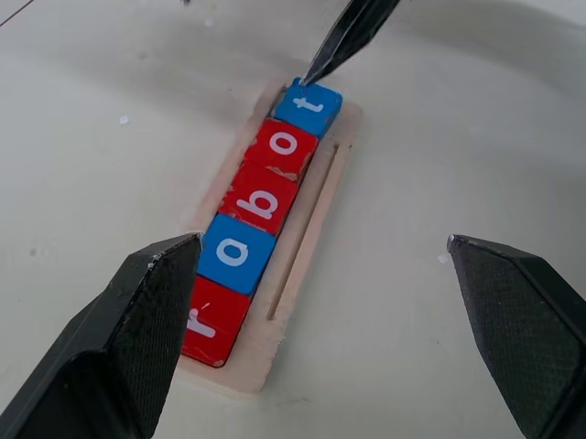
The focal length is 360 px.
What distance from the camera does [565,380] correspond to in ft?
0.198

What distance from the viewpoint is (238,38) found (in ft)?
0.752

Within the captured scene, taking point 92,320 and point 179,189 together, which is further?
point 179,189

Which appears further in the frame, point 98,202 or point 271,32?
point 271,32

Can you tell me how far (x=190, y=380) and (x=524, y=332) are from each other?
0.423 feet

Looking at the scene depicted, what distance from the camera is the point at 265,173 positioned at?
191 millimetres

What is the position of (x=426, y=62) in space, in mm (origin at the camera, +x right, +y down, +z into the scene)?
(91, -110, 249)

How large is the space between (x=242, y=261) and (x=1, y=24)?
194 millimetres

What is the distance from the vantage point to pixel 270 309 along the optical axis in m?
0.167

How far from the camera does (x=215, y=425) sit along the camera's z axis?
147 mm

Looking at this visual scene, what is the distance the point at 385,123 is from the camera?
22.3cm

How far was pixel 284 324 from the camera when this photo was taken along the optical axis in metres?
0.166

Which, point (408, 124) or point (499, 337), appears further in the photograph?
point (408, 124)

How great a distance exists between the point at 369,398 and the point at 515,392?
9.7cm

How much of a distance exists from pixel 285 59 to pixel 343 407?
199 mm

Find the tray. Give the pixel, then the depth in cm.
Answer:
[307, 240], 18.3 cm

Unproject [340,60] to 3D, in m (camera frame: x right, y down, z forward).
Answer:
(0.022, -0.078, 0.173)

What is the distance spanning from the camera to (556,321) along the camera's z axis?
61 mm
